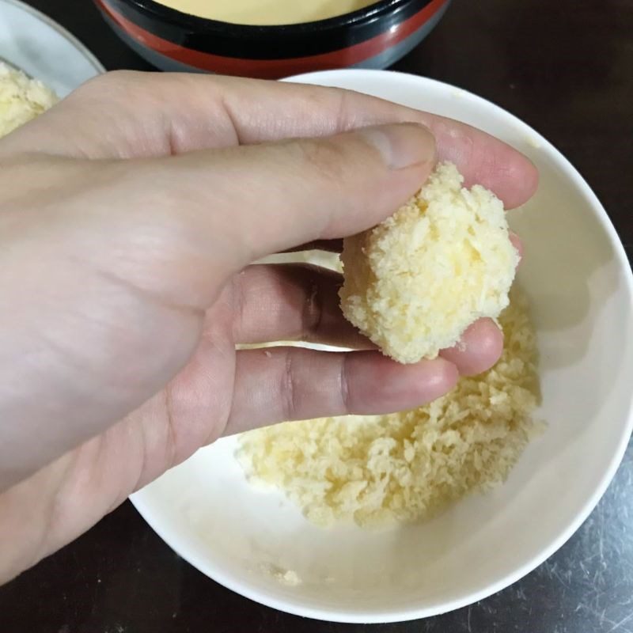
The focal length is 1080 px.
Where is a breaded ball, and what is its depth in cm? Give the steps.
Position in the image: (429, 268)
Edge pixels: (369, 336), (495, 197)
Apparent size = √((495 - 369)² + (336 - 197)²) = 188 px
Actual size ≈ 3.9 cm
Distance from the camera = focal length · actual size / apparent size = 1080 · 3.9 / 188 = 22.4 cm
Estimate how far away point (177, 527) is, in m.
0.238
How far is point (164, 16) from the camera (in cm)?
25.6
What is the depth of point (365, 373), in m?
0.254
